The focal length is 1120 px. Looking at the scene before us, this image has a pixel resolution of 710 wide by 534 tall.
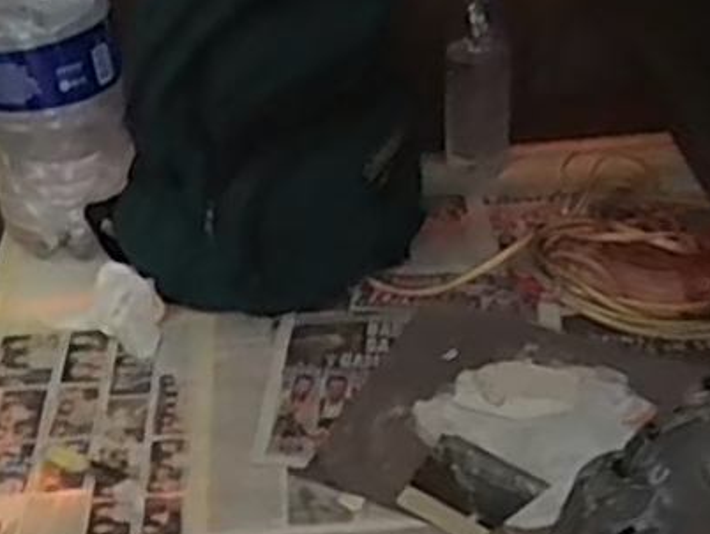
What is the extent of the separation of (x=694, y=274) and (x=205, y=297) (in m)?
0.522

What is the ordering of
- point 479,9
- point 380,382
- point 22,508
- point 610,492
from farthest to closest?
1. point 479,9
2. point 380,382
3. point 22,508
4. point 610,492

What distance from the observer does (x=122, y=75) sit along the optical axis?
1143 mm

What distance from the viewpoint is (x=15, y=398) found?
1.100 metres

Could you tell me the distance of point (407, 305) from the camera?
1.210m

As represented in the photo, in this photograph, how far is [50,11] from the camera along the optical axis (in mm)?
1132

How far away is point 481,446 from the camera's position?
104.0 cm

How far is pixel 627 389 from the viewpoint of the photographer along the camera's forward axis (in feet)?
3.579

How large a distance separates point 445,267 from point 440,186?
0.227 metres

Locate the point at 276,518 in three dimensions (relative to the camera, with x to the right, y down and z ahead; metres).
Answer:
(-0.068, 0.220, 0.962)

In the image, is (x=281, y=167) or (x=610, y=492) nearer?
(x=610, y=492)

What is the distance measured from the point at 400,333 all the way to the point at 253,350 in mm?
155

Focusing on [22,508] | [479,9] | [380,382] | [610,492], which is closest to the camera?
[610,492]

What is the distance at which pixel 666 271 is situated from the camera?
1.206 meters

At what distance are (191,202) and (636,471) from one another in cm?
64.8

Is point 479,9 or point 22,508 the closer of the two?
point 22,508

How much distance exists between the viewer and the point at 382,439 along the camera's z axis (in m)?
1.038

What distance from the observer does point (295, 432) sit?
1056mm

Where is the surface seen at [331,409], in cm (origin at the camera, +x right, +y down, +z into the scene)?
(-2.3, 13.7, 107.5)

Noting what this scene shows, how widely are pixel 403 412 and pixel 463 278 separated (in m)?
0.234

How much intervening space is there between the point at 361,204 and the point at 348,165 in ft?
0.150

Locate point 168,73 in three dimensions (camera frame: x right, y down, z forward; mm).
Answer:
(-192, -199, 1151)

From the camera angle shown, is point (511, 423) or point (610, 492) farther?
point (511, 423)
